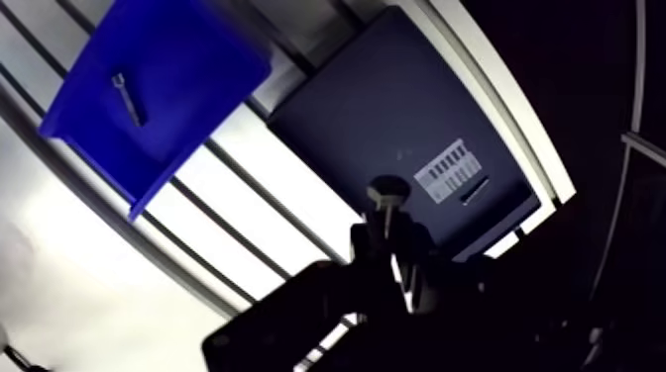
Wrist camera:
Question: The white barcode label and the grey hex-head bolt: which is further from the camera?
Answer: white barcode label

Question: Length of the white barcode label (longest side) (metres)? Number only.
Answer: 0.052

